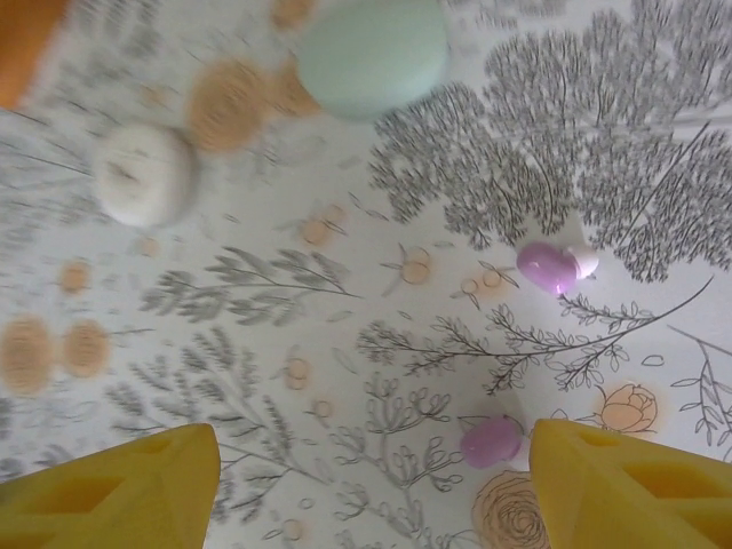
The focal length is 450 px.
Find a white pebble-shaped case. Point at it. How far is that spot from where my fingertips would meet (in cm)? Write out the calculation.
Where the fingertips would meet: at (375, 444), depth ≈ 9.3 cm
White pebble-shaped case: at (143, 174), depth ≈ 19.8 cm
Ahead = object depth − fingertip depth = 19.8 − 9.3 = 10.5 cm
Right of the fingertips ≈ -10.2 cm
Down from the fingertips ≈ -8.0 cm
Total distance = √(ahead² + right² + down²) = √(10.5² + (-10.2)² + (-8.0)²) = 16.7 cm
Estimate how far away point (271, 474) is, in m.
0.196
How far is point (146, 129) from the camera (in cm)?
20.1
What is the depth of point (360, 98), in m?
0.172
